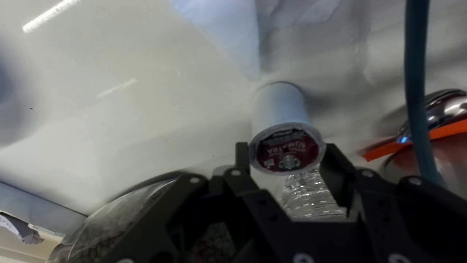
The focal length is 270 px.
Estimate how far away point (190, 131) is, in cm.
22.4
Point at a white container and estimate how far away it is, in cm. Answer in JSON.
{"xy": [280, 104], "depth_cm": 16.5}
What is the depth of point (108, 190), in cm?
29.0
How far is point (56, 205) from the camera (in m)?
0.30
